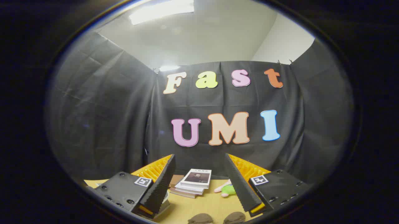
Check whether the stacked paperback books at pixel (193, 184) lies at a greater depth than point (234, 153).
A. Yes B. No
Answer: B. No
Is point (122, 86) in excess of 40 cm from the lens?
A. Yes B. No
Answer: A. Yes
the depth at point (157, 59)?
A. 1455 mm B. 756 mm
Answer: A. 1455 mm
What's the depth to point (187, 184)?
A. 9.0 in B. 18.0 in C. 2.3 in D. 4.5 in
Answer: B. 18.0 in
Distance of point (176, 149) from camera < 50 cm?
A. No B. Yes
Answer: A. No
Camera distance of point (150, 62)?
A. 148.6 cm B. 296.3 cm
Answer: A. 148.6 cm
